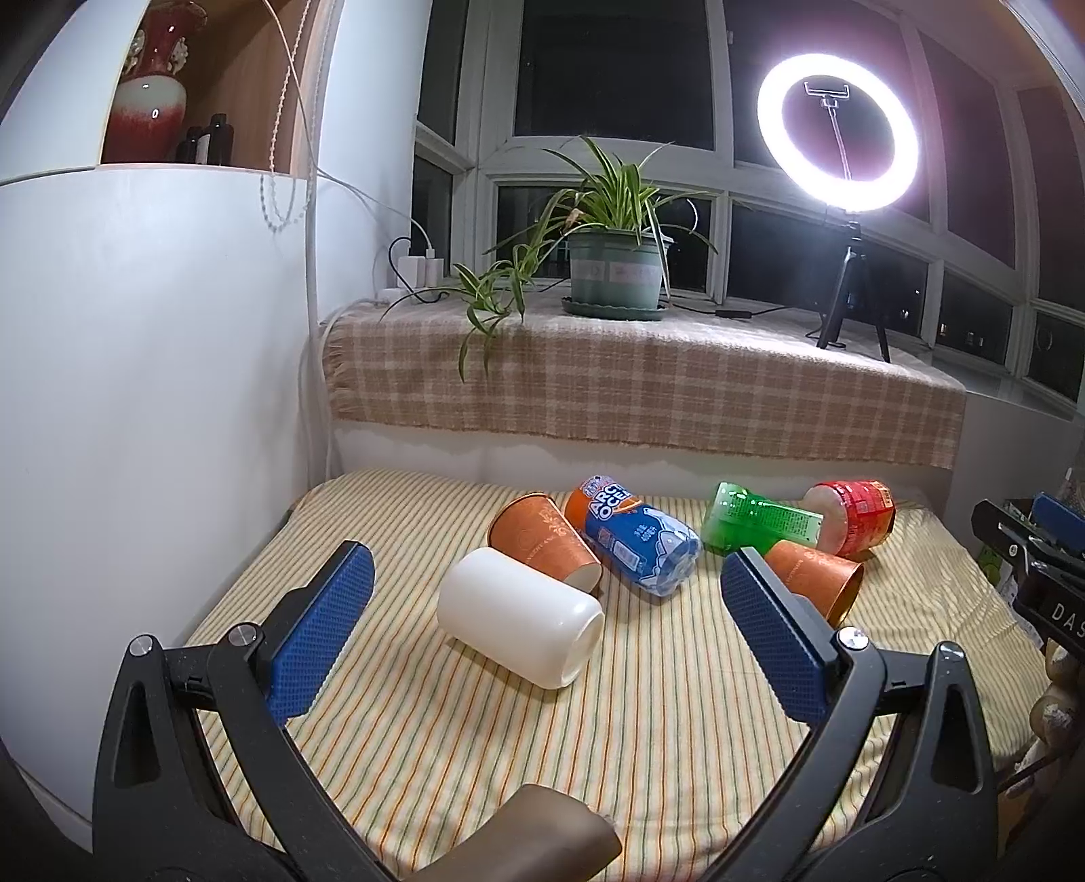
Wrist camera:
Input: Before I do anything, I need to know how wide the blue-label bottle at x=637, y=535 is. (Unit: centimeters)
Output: around 6.3 cm
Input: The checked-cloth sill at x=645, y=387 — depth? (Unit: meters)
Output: around 0.458 m
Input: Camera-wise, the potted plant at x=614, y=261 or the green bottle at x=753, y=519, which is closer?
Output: the green bottle
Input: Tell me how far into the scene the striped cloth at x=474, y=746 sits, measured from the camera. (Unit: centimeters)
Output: around 20.2 cm
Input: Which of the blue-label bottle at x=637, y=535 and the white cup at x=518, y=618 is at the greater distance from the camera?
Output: the blue-label bottle
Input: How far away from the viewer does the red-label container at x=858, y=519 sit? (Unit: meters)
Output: around 0.319 m
